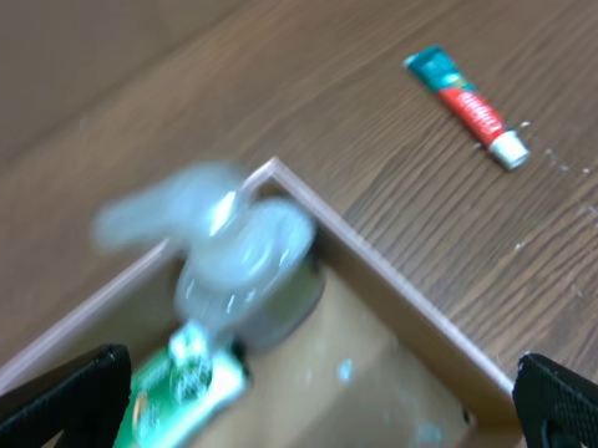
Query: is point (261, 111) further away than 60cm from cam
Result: no
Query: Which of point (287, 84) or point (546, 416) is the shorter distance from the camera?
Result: It looks like point (546, 416) is nearer.
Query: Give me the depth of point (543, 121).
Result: I'd estimate 33.6cm.
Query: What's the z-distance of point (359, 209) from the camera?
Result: It's about 32.5cm away.
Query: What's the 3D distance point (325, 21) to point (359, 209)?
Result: approx 22.2cm
